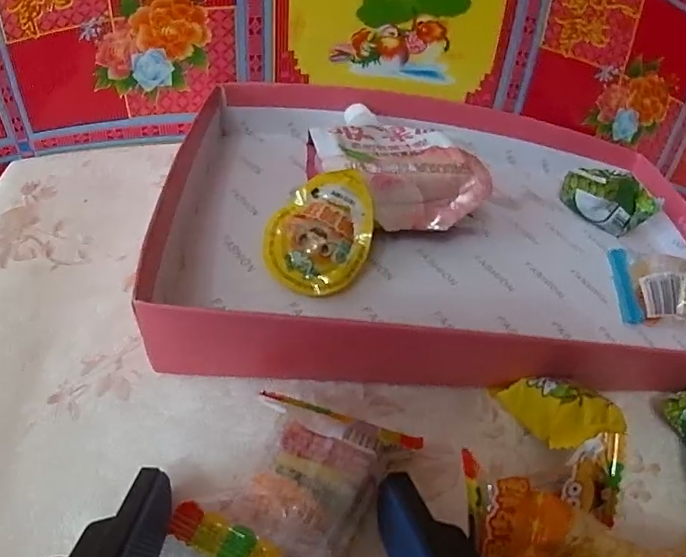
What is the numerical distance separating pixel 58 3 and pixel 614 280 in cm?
31.0

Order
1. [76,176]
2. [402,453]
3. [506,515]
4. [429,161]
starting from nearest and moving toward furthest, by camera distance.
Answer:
[506,515] → [402,453] → [429,161] → [76,176]

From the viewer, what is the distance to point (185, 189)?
0.582ft

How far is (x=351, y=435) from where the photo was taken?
0.110m

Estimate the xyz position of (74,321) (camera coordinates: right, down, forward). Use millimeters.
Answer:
(-96, 13, 148)

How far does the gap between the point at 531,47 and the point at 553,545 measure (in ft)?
0.814

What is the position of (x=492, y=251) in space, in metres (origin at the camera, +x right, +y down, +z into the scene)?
(0.067, -0.014, 0.202)

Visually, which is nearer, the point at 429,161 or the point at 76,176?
the point at 429,161

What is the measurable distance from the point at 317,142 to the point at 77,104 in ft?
0.481

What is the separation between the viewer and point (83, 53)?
0.203m

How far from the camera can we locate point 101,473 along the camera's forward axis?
0.110 meters

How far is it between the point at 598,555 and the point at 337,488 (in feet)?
0.215

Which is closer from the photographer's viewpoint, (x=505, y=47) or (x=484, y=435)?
(x=484, y=435)

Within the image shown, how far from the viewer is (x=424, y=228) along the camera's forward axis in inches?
7.23

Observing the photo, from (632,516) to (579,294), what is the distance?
0.100 m

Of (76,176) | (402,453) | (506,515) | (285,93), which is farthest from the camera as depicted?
(285,93)

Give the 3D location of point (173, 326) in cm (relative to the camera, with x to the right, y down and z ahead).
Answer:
(-4.5, 1.2, 11.9)

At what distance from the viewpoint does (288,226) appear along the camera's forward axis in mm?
166

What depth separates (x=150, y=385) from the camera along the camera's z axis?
134mm

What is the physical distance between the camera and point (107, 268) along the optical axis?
169mm

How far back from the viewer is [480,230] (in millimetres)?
212

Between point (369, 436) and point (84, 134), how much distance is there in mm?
239

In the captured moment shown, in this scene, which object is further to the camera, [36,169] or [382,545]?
[36,169]
